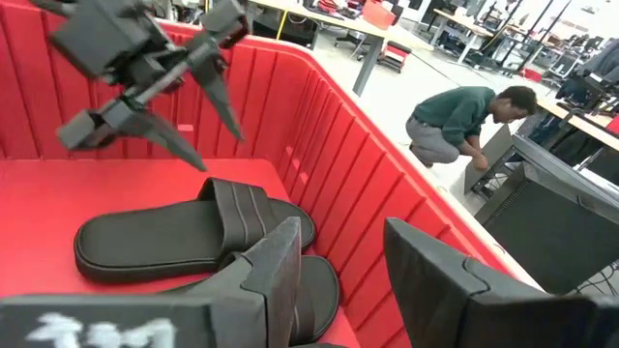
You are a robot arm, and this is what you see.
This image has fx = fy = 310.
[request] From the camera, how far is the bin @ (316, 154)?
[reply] 415 mm
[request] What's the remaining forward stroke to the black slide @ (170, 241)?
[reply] 192 mm
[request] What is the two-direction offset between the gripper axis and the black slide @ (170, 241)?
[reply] 162 mm left, 127 mm down
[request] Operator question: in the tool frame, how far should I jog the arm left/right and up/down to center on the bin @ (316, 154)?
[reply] 4 mm left, 63 mm down
